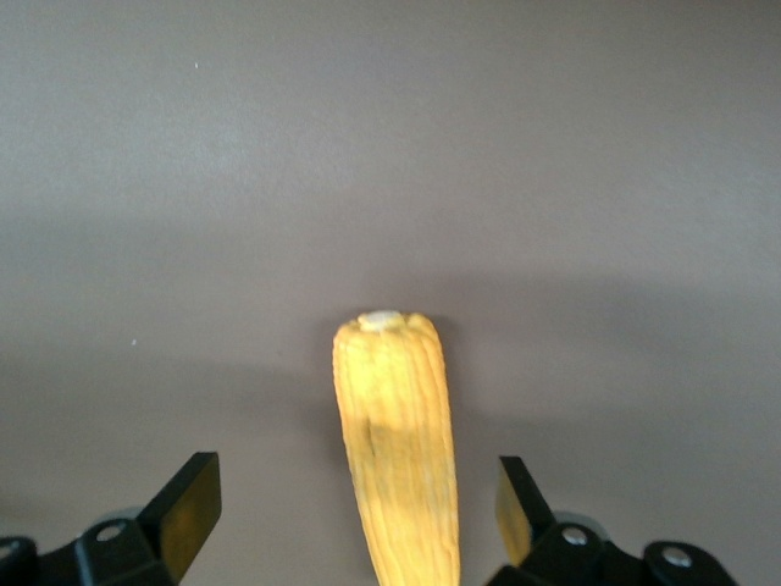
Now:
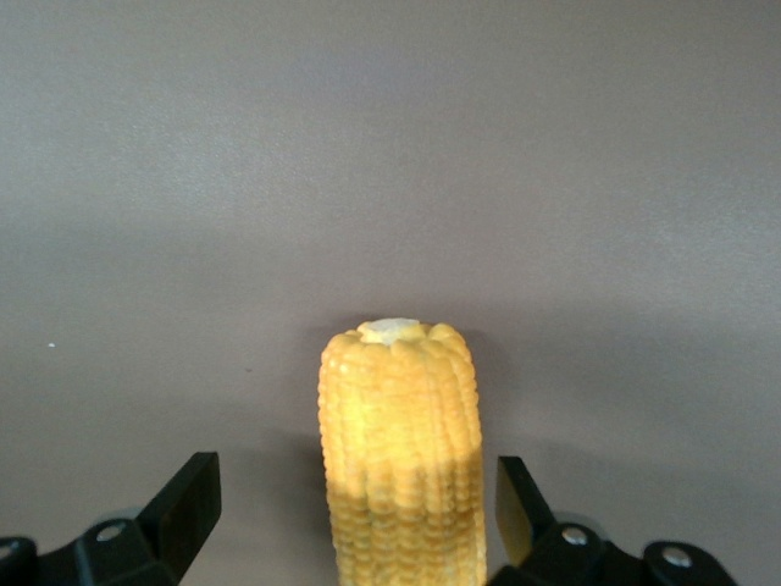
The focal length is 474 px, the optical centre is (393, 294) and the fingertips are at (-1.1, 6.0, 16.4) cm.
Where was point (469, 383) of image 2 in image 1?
[438, 362]
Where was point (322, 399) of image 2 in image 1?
[336, 376]
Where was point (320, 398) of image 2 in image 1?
[335, 378]
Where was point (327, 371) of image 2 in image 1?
[338, 355]
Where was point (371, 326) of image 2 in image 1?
[367, 318]
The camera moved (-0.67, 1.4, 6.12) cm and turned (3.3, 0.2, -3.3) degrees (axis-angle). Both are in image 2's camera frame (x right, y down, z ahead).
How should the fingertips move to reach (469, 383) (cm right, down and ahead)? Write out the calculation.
In image 1: (438, 362)
Lens distortion: small
Without the rotation = (438, 362) rotated by (-3.3, -0.2, 3.3) degrees = (432, 393)
Disparity in x = 432 − 469 = -37 px
Pixels from centre = 432 − 393 = 39 px
Depth = (focal length × move right − pixels from centre × move ahead) / disparity = (474 × (-0.67) − 39 × 6.12) / (-37) = (-317.58 − 238.68) / (-37) = -556.26 / (-37) = 15.0 cm
Right of the camera = (x − centre x) × depth / focal length = (469 − 393) × 15.0 / 474 = 2.4 cm
Down from the camera = (y − centre y) × depth / focal length = (383 − 294) × 15.0 / 474 = 2.8 cm
Offset = (right, down, depth) − fingertips = (2.4, 2.8, 15.0) − (-1.1, 6.0, 16.4) = (3.5, -3.2, -1.4) cm
Between the fingers? no
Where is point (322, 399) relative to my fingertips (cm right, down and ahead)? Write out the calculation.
In image 1: (336, 376)
Lens distortion: small
Without the rotation = (336, 376) rotated by (-3.3, -0.2, 3.3) degrees = (328, 401)
Disparity in x = 328 − 322 = 6 px, too small to triangulate
Depth by eye ≈ 14.7 cm
Right of the camera = (x − centre x) × depth / focal length = (322 − 393) × 14.7 / 474 = -2.2 cm
Down from the camera = (y − centre y) × depth / focal length = (399 − 294) × 14.7 / 474 = 3.3 cm
Offset = (right, down, depth) − fingertips = (-2.2, 3.3, 14.7) − (-1.1, 6.0, 16.4) = (-1.1, -2.7, -1.7) cm
Between the fingers? no
